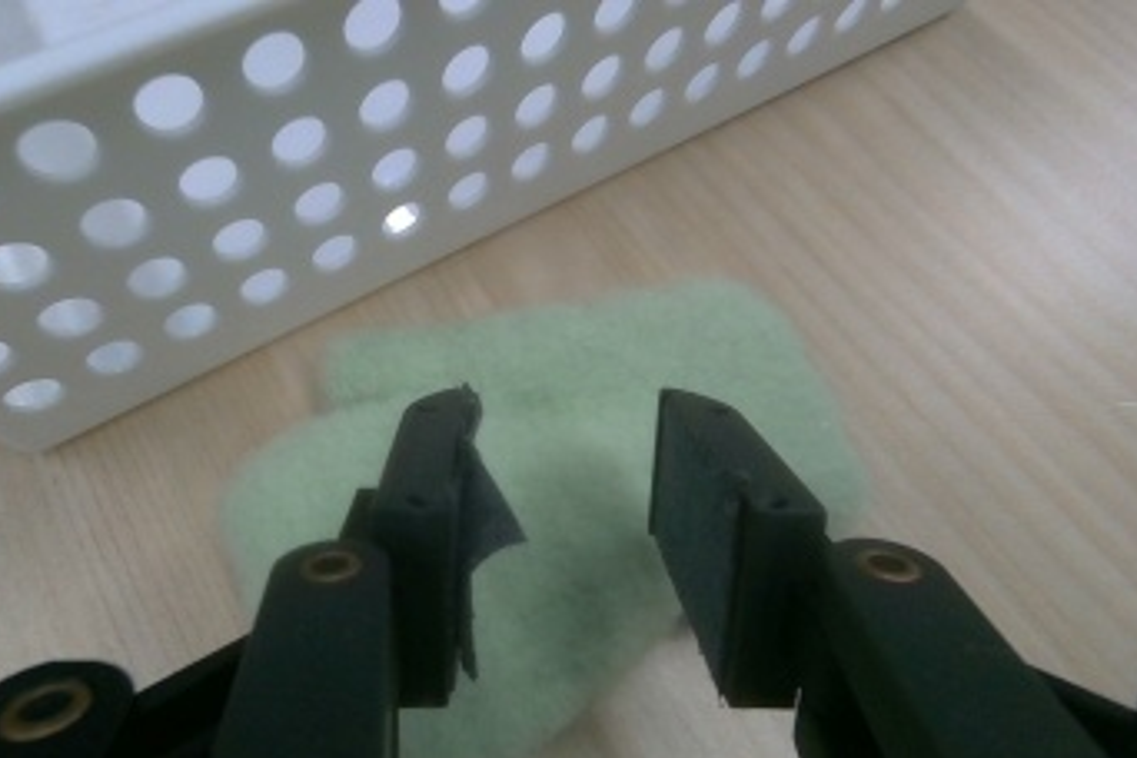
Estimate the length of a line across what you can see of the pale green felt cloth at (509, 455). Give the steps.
True size ≈ 8.1 cm
Endpoints: (417, 329), (650, 649)
Size in the image = sqrt((650 - 417)^2 + (649 - 329)^2) = 396 px
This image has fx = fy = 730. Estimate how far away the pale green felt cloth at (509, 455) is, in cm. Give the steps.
Distance from the camera = focal length * true size / size in the image = 730 * 8.1 / 396 = 14.9 cm
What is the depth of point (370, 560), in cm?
6.9
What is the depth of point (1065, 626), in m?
0.136
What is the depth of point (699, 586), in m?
0.083
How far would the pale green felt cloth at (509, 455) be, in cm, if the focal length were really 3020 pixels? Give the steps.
Distance from the camera = focal length * true size / size in the image = 3020 * 8.1 / 396 = 61.8 cm
